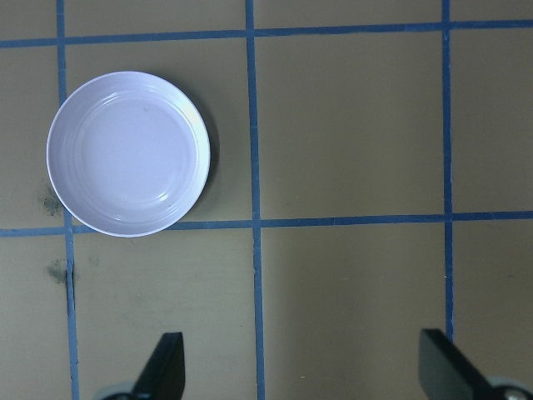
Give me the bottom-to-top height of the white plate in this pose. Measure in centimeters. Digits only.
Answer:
2.3
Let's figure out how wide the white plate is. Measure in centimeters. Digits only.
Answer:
19.6
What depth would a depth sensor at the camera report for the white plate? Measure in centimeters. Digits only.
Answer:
48.5
